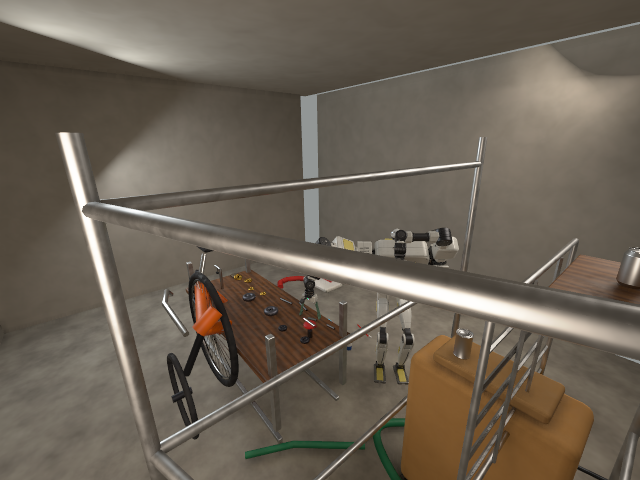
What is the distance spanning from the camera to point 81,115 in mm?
3478

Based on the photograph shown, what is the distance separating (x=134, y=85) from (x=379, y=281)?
4.681m

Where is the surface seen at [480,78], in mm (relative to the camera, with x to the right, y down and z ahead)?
(1895, -1907, 3457)

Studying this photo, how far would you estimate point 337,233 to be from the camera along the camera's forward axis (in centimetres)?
602.3

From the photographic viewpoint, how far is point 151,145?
3998mm

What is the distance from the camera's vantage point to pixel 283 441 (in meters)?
2.156

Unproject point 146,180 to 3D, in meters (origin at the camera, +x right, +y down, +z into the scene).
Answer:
(-2.402, -0.824, 4.054)

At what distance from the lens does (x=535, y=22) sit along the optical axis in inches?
89.35

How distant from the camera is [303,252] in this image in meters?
0.310

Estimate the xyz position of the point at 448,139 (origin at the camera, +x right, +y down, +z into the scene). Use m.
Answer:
(1.708, -1.336, 3.891)

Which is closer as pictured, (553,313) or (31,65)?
(553,313)

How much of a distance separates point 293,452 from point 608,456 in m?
2.175

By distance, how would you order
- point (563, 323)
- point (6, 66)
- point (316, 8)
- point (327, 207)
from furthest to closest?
point (327, 207) > point (6, 66) > point (316, 8) > point (563, 323)

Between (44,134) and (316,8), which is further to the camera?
(44,134)

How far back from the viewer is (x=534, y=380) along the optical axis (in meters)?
1.366

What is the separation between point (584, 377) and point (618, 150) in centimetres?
212.1

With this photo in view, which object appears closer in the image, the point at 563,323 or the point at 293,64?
the point at 563,323

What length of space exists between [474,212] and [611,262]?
2.425 feet

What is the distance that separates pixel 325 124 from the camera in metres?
5.628

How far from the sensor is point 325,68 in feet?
11.555

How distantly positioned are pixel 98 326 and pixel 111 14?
3311 millimetres

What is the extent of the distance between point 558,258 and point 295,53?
2901 mm

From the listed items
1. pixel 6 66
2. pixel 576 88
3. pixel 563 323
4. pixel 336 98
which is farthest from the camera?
pixel 336 98
